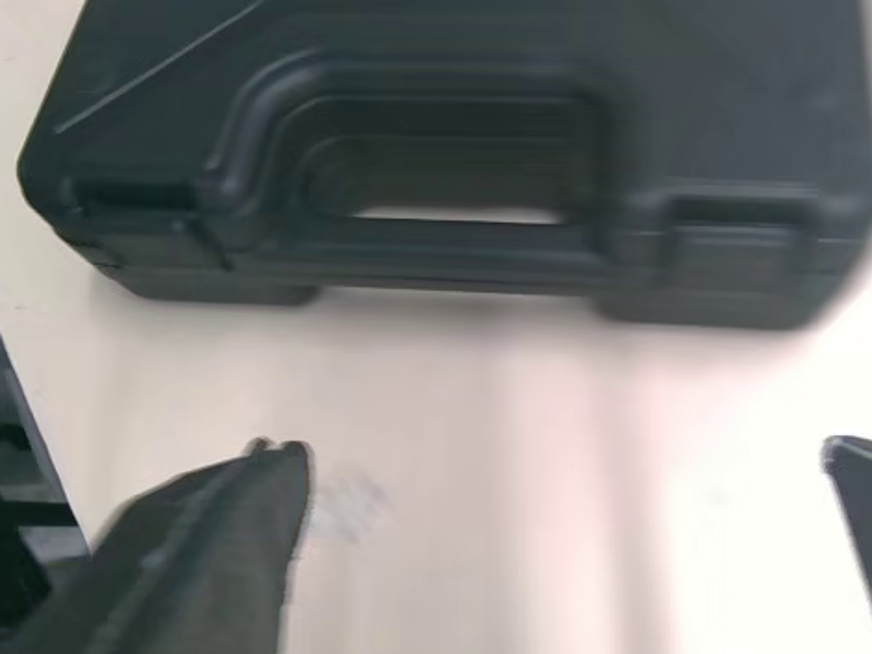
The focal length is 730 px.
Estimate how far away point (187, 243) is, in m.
0.194
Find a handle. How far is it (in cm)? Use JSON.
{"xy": [448, 258], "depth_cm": 19.2}
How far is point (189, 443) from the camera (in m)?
0.217
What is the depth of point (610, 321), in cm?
21.8
